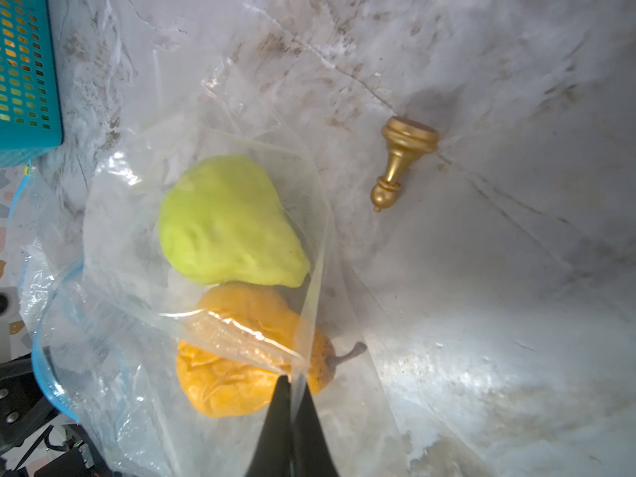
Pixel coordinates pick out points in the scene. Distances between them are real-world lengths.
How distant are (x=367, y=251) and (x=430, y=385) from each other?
0.234 feet

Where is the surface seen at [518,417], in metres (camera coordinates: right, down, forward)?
(0.089, 0.075, 0.129)

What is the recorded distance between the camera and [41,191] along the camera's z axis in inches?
15.89

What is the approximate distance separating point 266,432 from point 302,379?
22 mm

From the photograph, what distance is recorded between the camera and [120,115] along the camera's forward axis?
0.265 meters

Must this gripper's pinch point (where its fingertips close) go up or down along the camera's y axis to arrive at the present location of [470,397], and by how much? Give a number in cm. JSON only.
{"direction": "down", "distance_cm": 2.2}

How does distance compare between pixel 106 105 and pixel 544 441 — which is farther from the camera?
pixel 106 105

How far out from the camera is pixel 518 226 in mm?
122

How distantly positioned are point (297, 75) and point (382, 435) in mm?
206

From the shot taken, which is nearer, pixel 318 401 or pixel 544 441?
pixel 544 441

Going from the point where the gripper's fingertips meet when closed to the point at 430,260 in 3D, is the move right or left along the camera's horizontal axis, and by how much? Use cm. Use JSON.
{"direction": "right", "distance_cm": 6.4}

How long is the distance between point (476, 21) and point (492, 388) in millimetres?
152

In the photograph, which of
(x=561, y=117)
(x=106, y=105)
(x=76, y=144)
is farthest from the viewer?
(x=76, y=144)

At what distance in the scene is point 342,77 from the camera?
0.492 feet

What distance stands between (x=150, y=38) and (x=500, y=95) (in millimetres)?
277

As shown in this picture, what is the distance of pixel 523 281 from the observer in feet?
0.404

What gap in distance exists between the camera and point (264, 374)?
12.7 centimetres

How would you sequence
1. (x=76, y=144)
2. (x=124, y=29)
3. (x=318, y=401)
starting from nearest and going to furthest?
(x=318, y=401) → (x=124, y=29) → (x=76, y=144)

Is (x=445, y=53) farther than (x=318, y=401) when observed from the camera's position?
No

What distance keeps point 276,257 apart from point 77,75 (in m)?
0.383

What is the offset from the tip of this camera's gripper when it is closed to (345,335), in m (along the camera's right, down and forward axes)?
(0.025, 0.005, 0.071)

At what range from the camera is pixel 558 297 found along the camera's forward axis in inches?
4.66

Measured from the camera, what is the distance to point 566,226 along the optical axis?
4.53 inches

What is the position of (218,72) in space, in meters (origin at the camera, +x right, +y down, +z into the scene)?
(-0.075, -0.115, 0.192)

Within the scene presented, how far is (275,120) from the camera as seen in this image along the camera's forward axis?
6.83 inches

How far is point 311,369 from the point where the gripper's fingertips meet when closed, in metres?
0.037

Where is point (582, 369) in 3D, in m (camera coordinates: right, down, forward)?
(0.104, 0.049, 0.118)
